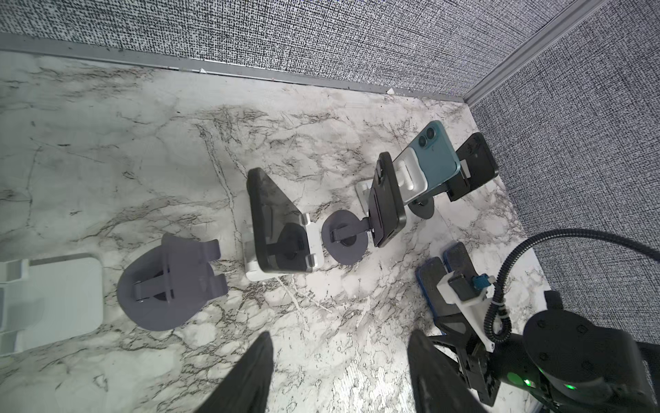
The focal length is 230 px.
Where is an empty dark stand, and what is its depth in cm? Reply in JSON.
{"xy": [171, 282], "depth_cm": 17.9}
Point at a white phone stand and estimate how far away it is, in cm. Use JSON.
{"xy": [314, 232], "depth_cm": 35.0}
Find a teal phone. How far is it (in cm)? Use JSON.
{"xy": [434, 157], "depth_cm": 30.5}
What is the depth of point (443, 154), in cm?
29.2
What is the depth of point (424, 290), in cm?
41.7
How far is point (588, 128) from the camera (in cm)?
58.8
